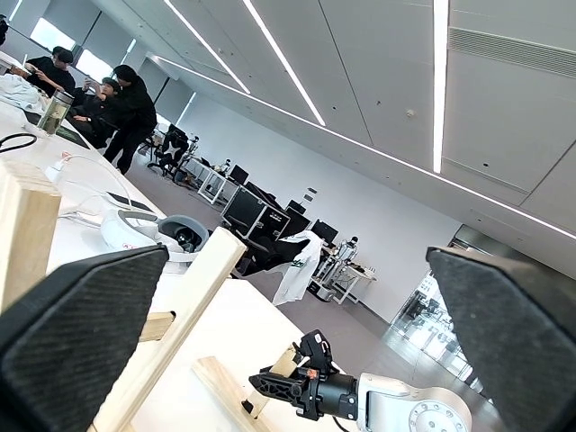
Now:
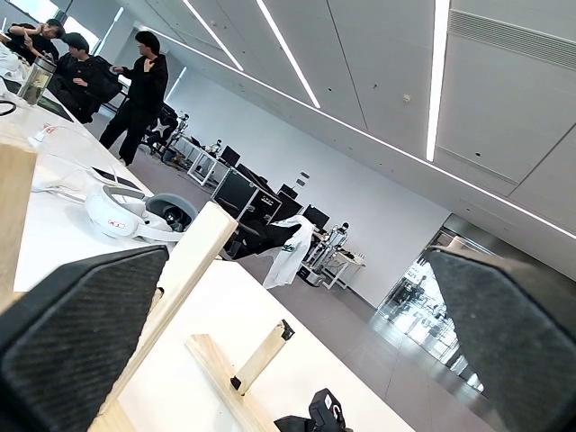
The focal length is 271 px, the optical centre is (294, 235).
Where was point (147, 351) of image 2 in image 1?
[157, 377]
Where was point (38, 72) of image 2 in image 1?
[56, 104]
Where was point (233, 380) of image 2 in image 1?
[245, 403]
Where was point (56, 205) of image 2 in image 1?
[73, 231]
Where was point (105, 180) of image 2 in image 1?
[120, 204]
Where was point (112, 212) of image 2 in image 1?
[127, 236]
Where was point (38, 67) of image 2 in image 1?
[56, 99]
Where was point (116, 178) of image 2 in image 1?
[130, 202]
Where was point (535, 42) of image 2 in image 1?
[535, 54]
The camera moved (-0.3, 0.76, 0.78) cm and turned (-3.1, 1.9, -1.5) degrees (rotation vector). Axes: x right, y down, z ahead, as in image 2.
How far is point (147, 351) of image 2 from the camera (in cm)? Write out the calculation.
In image 1: (157, 377)
Lens distortion: small
Without the rotation = (157, 377) rotated by (3.1, -1.9, 1.5) degrees = (146, 357)
Disparity in y = 357 − 351 = 6 px, too small to triangulate
Depth ≈ 25.5 cm
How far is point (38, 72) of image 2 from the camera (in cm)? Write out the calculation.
In image 1: (56, 104)
Lens distortion: small
Without the rotation = (56, 104) rotated by (3.1, -1.9, 1.5) degrees = (36, 74)
Disparity in x = 36 − 38 = -2 px, too small to triangulate
Depth ≈ 102.0 cm
